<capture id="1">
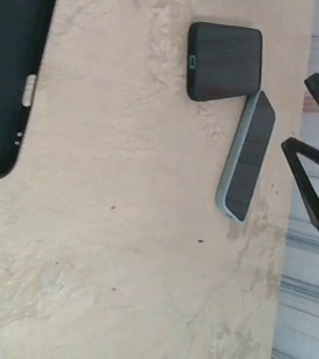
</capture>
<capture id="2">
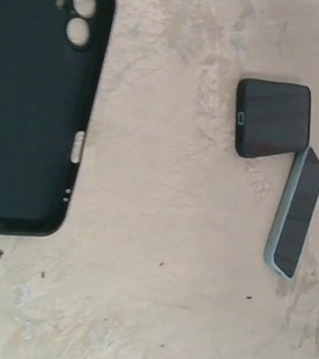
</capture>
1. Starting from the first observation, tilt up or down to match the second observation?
Up
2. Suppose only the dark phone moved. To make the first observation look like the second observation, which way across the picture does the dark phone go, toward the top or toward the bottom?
Toward the bottom
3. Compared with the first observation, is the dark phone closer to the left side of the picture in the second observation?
No
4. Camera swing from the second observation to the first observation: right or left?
Right
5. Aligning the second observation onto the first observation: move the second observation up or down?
Up
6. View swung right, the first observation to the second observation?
No
